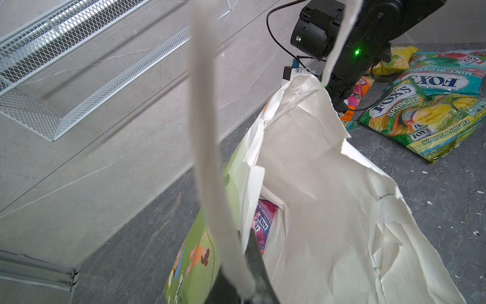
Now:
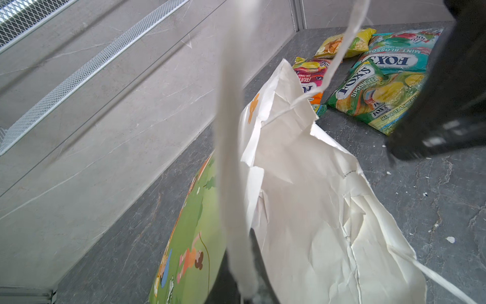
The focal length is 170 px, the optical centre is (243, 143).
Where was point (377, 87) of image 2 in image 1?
[419, 108]
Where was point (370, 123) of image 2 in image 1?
[409, 146]
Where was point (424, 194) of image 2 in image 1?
[475, 232]
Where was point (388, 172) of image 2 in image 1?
[429, 202]
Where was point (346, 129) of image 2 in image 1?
[379, 149]
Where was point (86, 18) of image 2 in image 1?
[137, 26]
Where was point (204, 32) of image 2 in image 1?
[237, 43]
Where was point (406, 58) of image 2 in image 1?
[454, 80]
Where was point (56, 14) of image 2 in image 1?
[116, 22]
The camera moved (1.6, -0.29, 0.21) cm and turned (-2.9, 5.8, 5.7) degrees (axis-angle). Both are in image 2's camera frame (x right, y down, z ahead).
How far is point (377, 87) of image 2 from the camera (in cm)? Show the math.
Match in image 1: (419, 108)
Lens distortion: small
Without the rotation = (419, 108) rotated by (2.9, -5.8, -5.7) degrees = (384, 87)
Shift in x = 384 - 377 = 7 px, too small to triangulate
Depth ≈ 33.8 cm
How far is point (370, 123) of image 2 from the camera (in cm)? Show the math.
Match in image 1: (409, 146)
Lens distortion: small
Without the rotation = (409, 146) rotated by (2.9, -5.8, -5.7) degrees = (378, 123)
Shift in x = 378 - 370 = 8 px, too small to triangulate
Depth ≈ 32.7 cm
